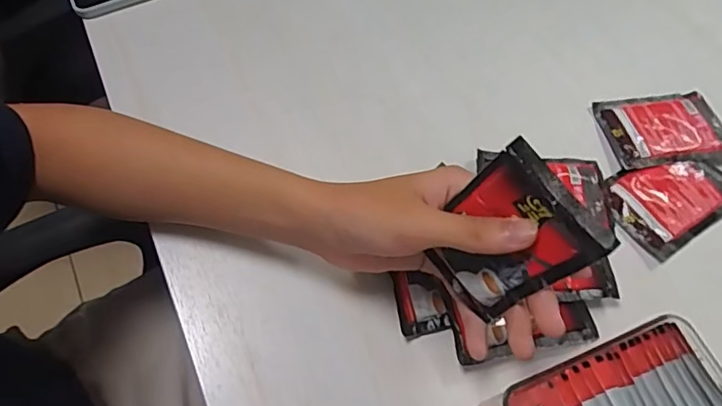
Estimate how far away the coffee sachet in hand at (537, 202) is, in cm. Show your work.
Endpoints: (454, 293), (569, 190)
Actual span: about 8.4 cm
Apparent span = sqrt((569 - 454)^2 + (293 - 190)^2) = 154 px
Focal length: about 530 px
Depth = focal length * actual span / apparent span = 530 * 8.4 / 154 = 28.9 cm
